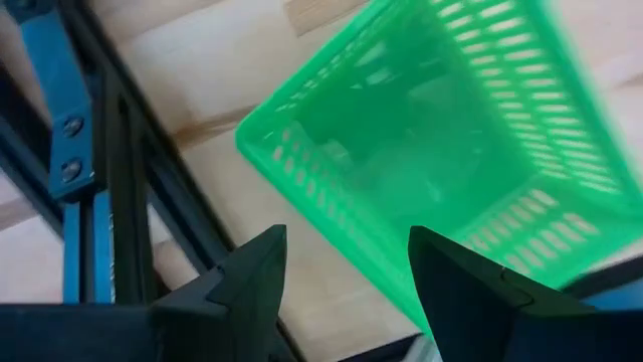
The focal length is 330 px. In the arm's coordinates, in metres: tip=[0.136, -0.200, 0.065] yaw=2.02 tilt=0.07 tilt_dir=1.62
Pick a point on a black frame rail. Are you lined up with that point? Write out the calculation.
Black frame rail: pixel (131, 171)
Spot straight below the gripper: (333, 165)
Error right in the picture ≈ -0.087 m
Error up in the picture ≈ 0.014 m
Picture right, in the arm's axes = (cos(yaw), sin(yaw)) = (cos(2.02), sin(2.02)) = (-0.434, 0.901)
Picture up, in the arm's axes = (-sin(yaw), cos(yaw)) = (-0.901, -0.434)
Move = error right · picture right + error up · picture up = -0.087 · (-0.434, 0.901) + 0.014 · (-0.901, -0.434) = (0.025, -0.084) m
Target = tip + move = (0.136, -0.200) + (0.025, -0.084) = (0.161, -0.284) m
Distance to move = √(0.025² + (-0.084)²) = 0.088 m
Lined up (within 0.02 m)? 0.088 ≥ 0.02, so no
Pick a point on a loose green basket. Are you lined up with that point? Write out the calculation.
Loose green basket: pixel (452, 151)
Spot straight below the gripper: (333, 165)
Error right in the picture ≈ 0.067 m
Error up in the picture ≈ 0.008 m
Picture right, in the arm's axes = (cos(yaw), sin(yaw)) = (cos(2.02), sin(2.02)) = (-0.434, 0.901)
Picture up, in the arm's axes = (-sin(yaw), cos(yaw)) = (-0.901, -0.434)
Move = error right · picture right + error up · picture up = 0.067 · (-0.434, 0.901) + 0.008 · (-0.901, -0.434) = (-0.036, 0.057) m
Target = tip + move = (0.136, -0.200) + (-0.036, 0.057) = (0.100, -0.143) m
Distance to move = √((-0.036)² + 0.057²) = 0.067 m
Lined up (within 0.02 m)? 0.067 ≥ 0.02, so no
